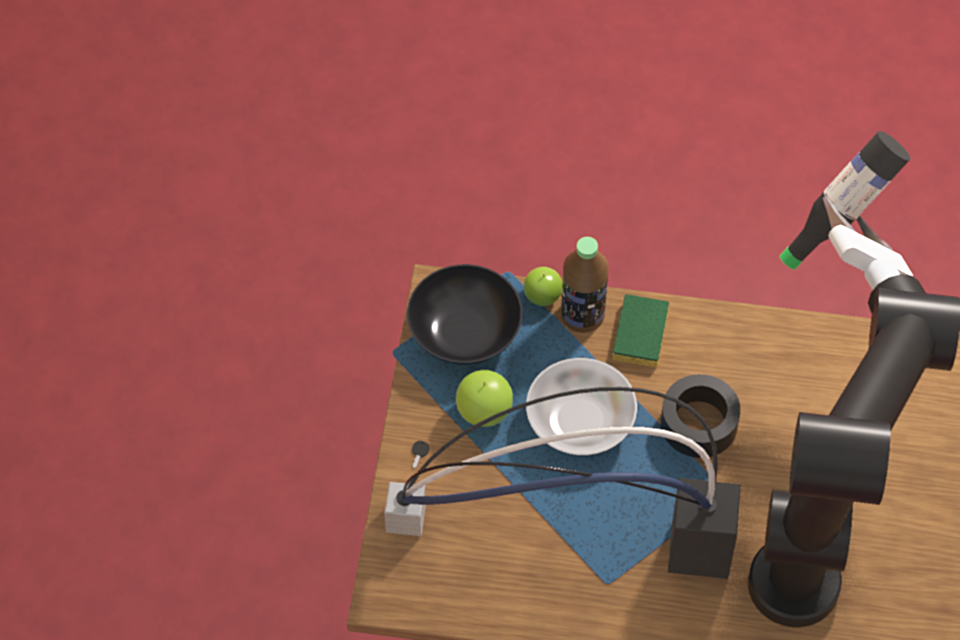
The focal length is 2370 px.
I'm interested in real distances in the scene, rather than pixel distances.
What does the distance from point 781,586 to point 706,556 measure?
0.368ft

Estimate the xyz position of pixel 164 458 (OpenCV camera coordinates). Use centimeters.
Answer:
(-57.4, 25.2, 431.0)

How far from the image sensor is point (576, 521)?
3434mm

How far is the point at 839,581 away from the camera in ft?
10.982

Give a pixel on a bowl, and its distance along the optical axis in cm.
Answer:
(581, 405), 353.0 cm

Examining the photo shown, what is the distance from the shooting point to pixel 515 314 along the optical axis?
357.7 cm

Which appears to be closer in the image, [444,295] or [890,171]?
[890,171]

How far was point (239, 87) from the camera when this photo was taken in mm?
4748

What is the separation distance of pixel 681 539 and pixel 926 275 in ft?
4.593

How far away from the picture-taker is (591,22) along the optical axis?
4832 mm

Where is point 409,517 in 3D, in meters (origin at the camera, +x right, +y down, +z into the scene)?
(-0.100, 0.281, 3.373)

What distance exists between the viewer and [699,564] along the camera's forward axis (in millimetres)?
3354

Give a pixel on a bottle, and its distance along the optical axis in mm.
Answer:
[849,193], 3318 mm

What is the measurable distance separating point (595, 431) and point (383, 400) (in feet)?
4.042

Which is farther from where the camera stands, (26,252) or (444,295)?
(26,252)

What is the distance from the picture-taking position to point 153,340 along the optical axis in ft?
14.567

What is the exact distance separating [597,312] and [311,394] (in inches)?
37.84

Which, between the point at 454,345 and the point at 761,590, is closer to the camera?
the point at 761,590

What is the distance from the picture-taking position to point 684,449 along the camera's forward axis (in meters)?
3.477
